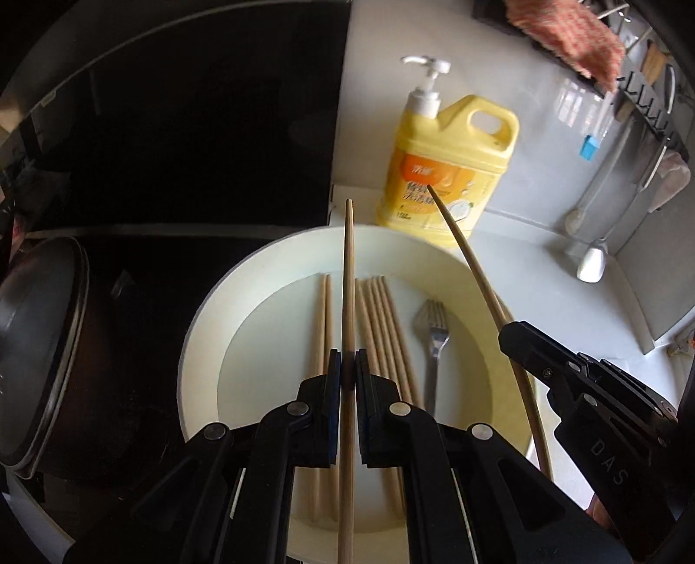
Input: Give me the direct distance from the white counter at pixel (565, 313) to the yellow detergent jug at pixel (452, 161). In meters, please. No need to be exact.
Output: 0.31 meters
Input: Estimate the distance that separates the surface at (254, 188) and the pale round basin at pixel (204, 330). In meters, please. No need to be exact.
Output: 0.19 meters
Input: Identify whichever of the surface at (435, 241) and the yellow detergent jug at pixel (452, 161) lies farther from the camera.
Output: The surface at (435, 241)
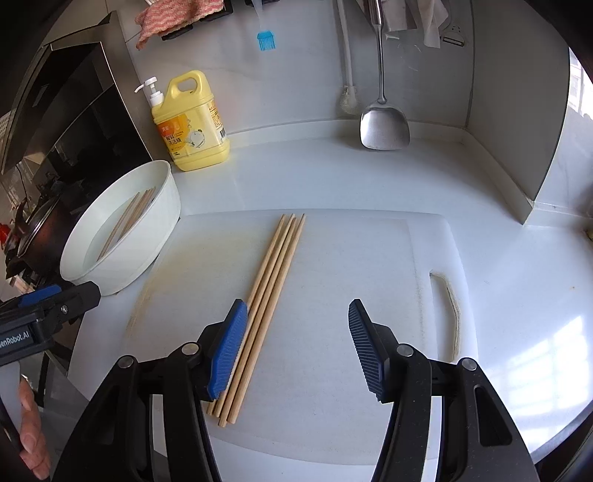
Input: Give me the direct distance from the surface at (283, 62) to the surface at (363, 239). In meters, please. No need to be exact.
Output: 0.38 meters
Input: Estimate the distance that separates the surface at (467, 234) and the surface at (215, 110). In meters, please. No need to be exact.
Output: 0.49 meters
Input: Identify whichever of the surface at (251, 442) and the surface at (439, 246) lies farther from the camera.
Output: The surface at (439, 246)
